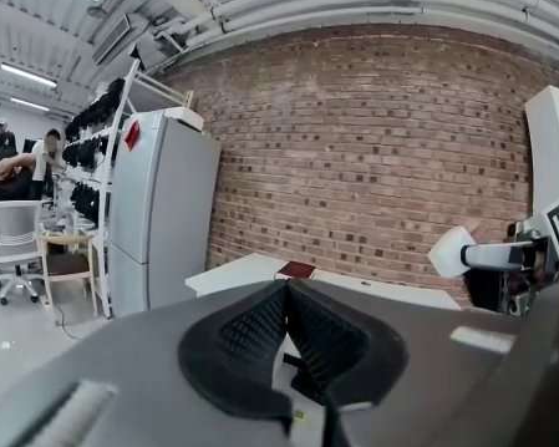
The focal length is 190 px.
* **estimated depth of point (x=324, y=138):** 1.091 meters
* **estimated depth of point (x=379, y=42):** 0.856 meters
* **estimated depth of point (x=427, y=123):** 0.838 meters
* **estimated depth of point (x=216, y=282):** 0.849 meters
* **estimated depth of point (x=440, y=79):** 0.749 meters
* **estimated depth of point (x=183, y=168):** 1.057 meters
